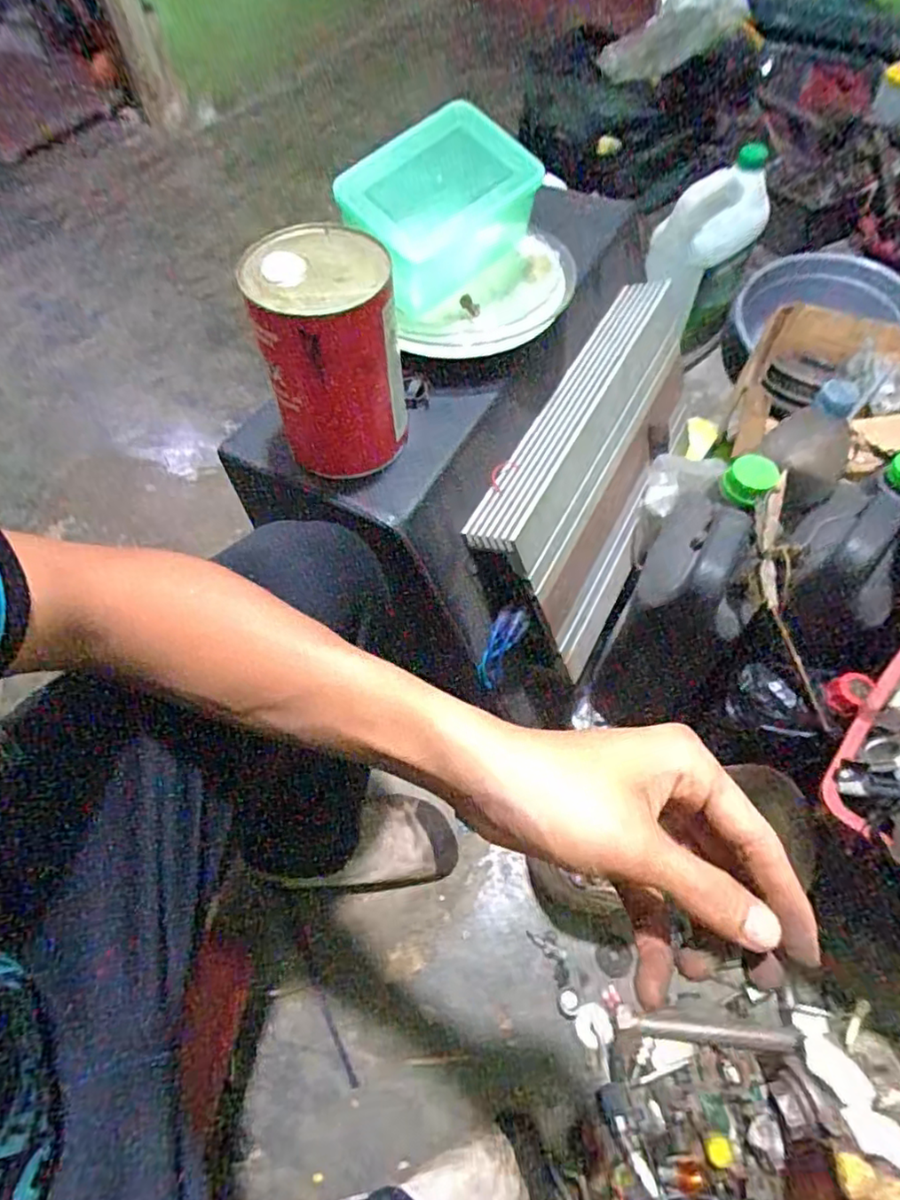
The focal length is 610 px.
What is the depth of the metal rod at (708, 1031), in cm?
19.7
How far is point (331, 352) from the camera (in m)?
0.425
